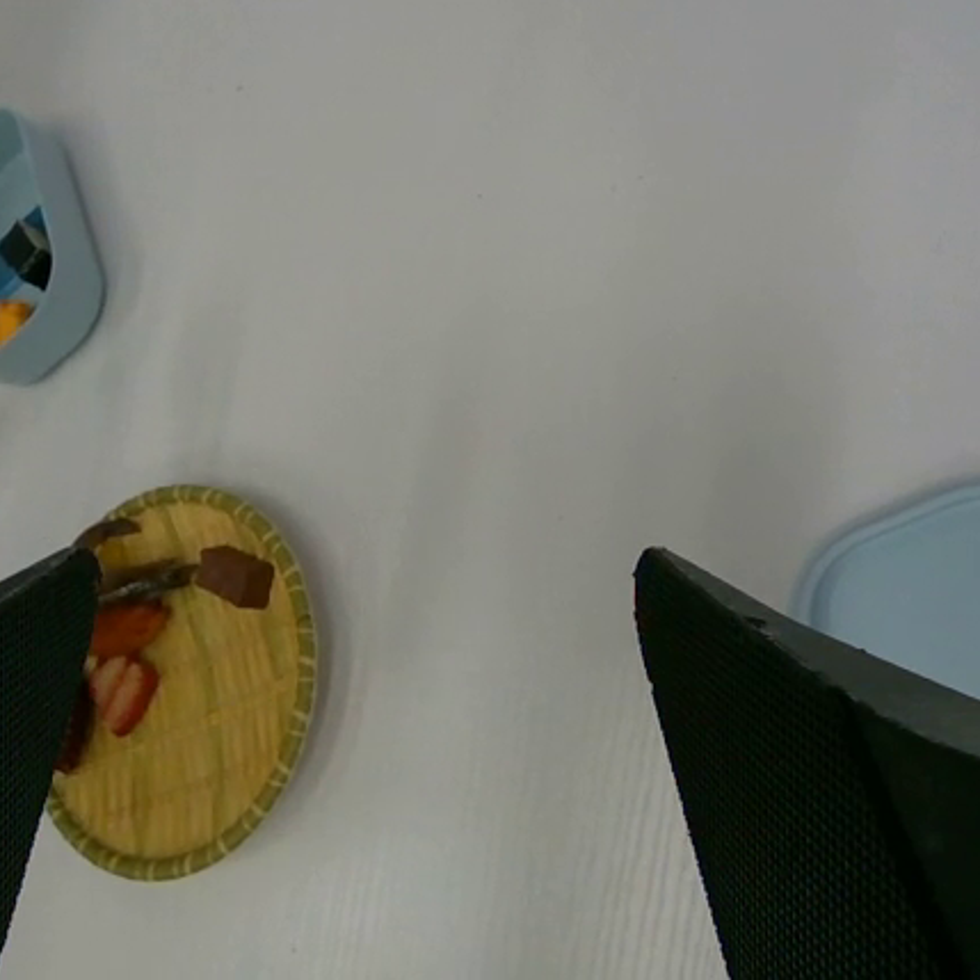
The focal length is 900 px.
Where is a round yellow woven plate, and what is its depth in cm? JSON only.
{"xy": [165, 798], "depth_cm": 40.5}
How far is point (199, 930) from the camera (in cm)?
39.2
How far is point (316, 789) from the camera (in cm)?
38.3
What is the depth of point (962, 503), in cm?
29.3
